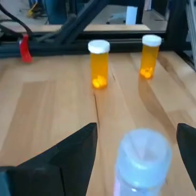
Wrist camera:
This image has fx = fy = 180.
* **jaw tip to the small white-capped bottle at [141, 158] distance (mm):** 18
